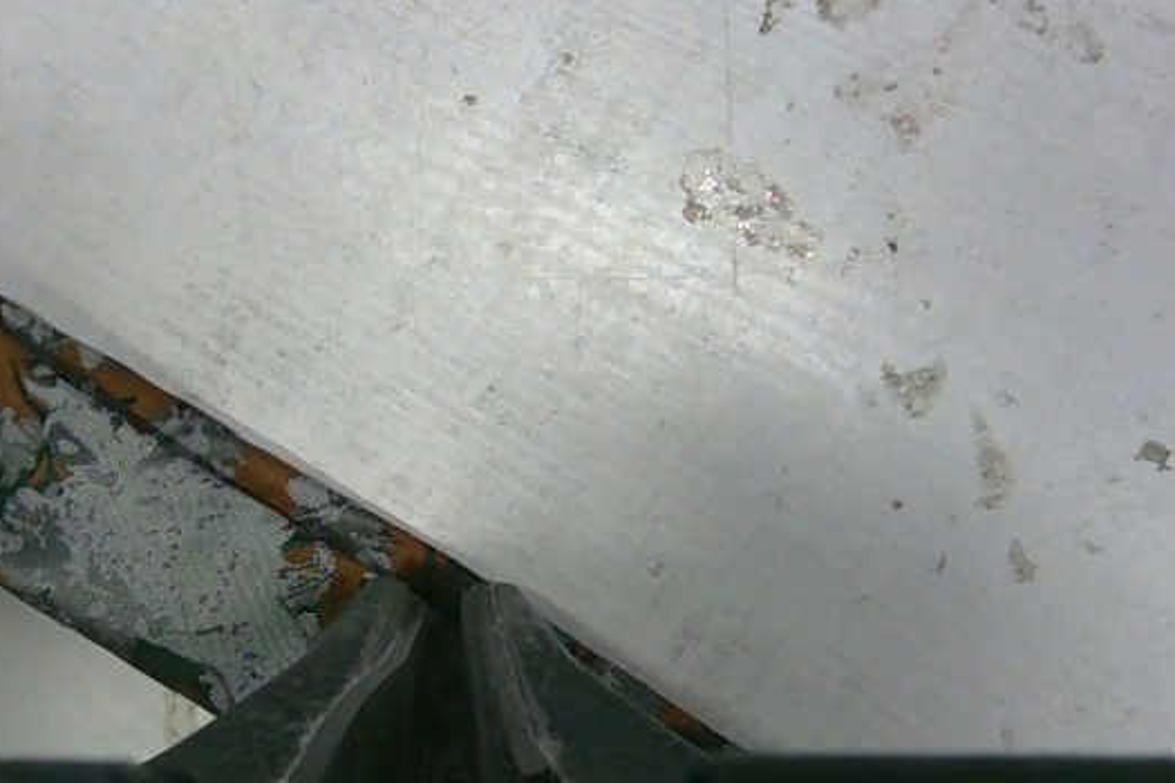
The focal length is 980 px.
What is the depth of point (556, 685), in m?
0.097
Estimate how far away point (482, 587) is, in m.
0.142
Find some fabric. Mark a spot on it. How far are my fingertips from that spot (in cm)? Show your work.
Where the fingertips would meet: pixel (440, 596), depth ≈ 14.9 cm
Fabric: pixel (162, 535), depth ≈ 15.3 cm
Ahead = object depth - fingertip depth = 15.3 - 14.9 = 0.4 cm
Right of the fingertips ≈ -4.4 cm
Down from the fingertips ≈ -0.9 cm
Total distance = sqrt(ahead^2 + right^2 + down^2) = sqrt(0.4^2 + (-4.4)^2 + (-0.9)^2) = 4.5 cm
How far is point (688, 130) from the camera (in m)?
0.143
